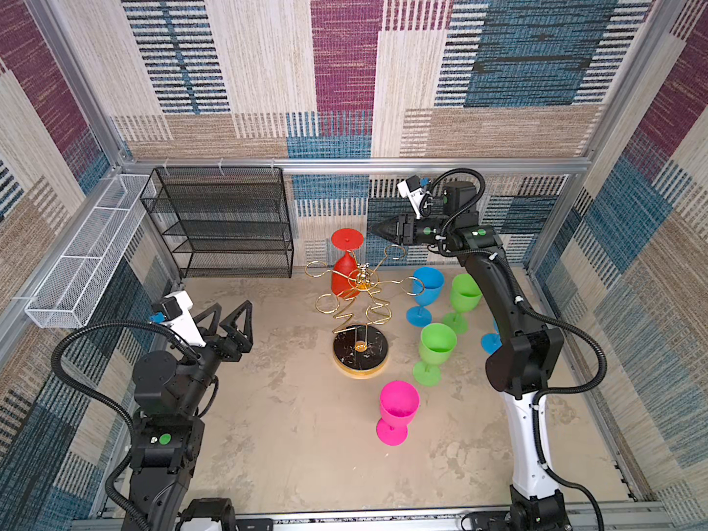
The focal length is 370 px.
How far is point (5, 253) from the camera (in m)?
0.63
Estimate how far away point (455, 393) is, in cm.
95.2
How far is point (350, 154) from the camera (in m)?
0.96
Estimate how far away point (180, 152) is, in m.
0.94
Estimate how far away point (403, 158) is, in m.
0.97
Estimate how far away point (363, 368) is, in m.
0.98
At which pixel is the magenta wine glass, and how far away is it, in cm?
(399, 400), 79.6 cm
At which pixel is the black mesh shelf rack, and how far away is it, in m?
(229, 220), 1.115 m
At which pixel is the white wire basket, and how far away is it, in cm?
(71, 293), 72.2 cm
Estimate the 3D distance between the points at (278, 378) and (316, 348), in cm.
13.5
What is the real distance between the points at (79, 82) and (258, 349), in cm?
71.9
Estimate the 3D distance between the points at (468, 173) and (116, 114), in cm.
80.8
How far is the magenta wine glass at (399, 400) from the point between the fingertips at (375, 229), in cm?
38.5
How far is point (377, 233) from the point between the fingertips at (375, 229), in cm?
3.8
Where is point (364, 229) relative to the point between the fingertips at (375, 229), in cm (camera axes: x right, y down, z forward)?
-2.4, -0.7, 3.2
